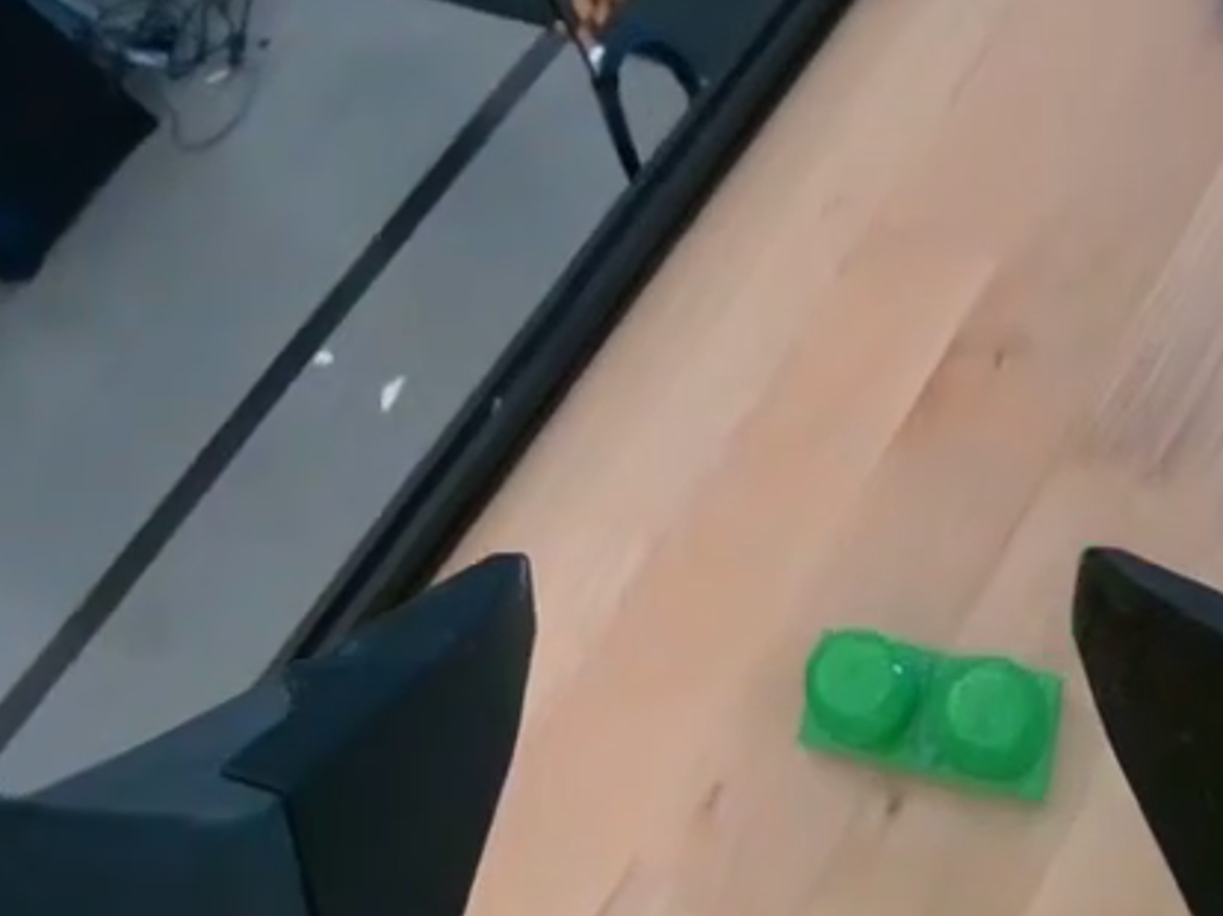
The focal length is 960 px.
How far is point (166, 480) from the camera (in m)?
1.56
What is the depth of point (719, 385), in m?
0.32
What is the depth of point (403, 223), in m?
1.66
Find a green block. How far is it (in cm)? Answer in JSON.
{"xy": [943, 716], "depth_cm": 22.3}
